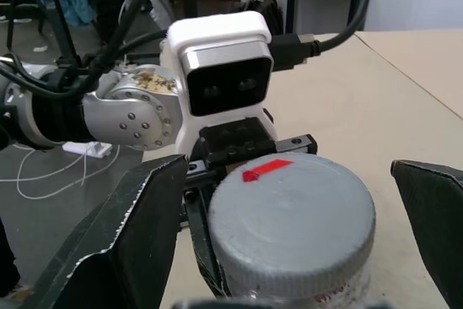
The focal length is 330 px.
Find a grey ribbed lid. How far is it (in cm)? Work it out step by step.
Location: (291, 230)
Opposite edges: (209, 224), (374, 224)
Apparent span = 374 - 209 = 165 px
Physical span ~ 4.4 cm
Distance from the camera = focal length * physical span / apparent span = 330 * 4.4 / 165 = 8.8 cm
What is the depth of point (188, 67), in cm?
13.8
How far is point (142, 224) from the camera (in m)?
0.068
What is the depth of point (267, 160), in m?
0.109
